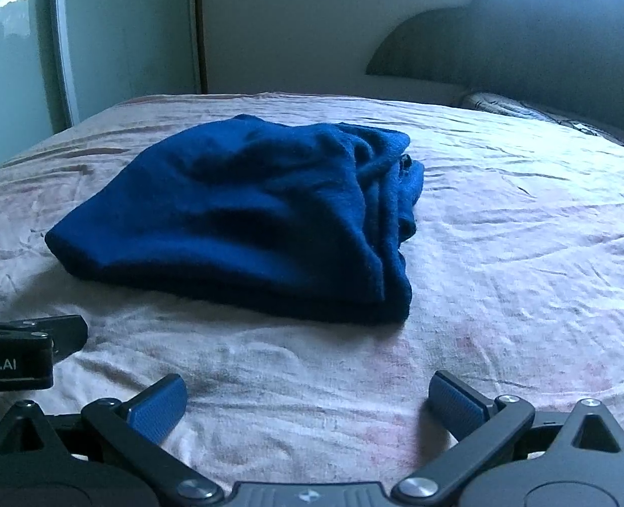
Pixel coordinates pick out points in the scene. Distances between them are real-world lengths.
Question: Measure point x=448, y=91 to point x=208, y=191, straight line.
Answer: 140.0 cm

Question: Measure point x=43, y=283 to point x=321, y=416, straight line.
Answer: 19.3 cm

Question: Measure point x=272, y=174 to point x=142, y=347, straight line.
Answer: 13.7 cm

Question: Okay, how far behind point x=208, y=191 does point x=448, y=91 sit?
Answer: 110.1 cm

Question: how much farther is point x=43, y=283 compared to point x=321, y=416
Answer: 6.5 cm

Question: What's the camera's distance to point x=142, y=347?
Answer: 15.6 cm

Question: How far from the camera would you say point x=272, y=174 is?
Answer: 24.0 cm

Question: Depth of point x=354, y=53 from the viewer?
Answer: 137.7 cm

